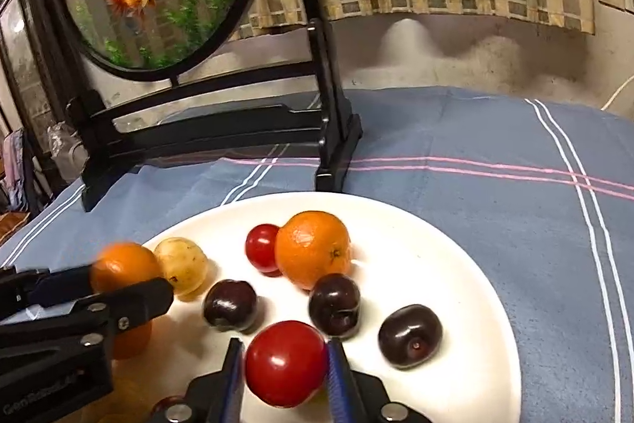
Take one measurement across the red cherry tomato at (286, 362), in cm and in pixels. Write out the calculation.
Actual size: about 3.1 cm
Opposite edges: (285, 408), (288, 320)
Size in the image = sqrt((288 - 285)^2 + (408 - 320)^2) = 88 px
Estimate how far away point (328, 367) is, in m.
0.115
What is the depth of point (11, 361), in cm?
7.1
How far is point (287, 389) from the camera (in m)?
0.109
